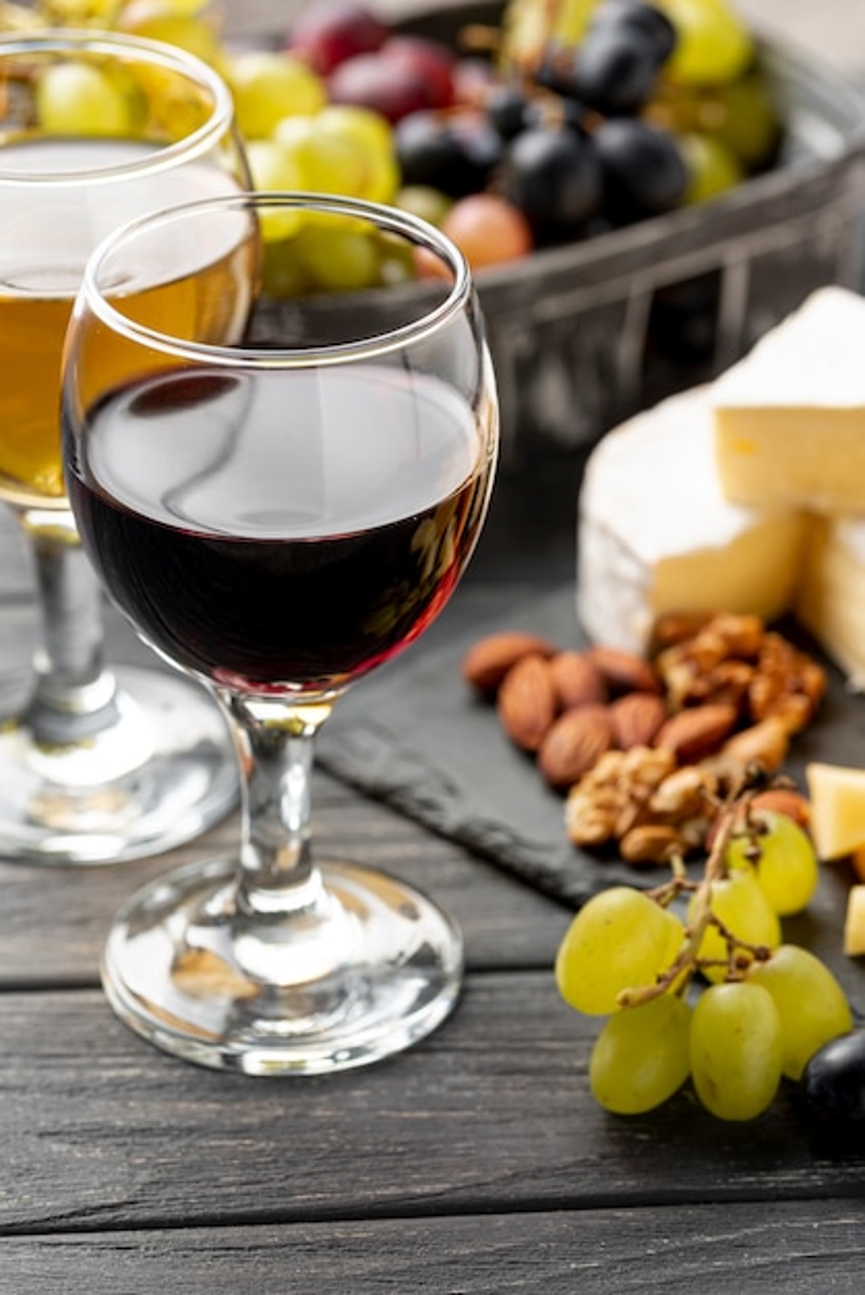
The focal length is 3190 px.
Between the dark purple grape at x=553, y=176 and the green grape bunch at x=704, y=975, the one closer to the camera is the green grape bunch.
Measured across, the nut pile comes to 6.5 centimeters.
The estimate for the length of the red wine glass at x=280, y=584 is 14.7 centimeters.
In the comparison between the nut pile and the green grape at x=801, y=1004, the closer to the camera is the green grape.
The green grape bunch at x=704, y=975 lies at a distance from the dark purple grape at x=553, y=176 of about 24.3 centimeters.
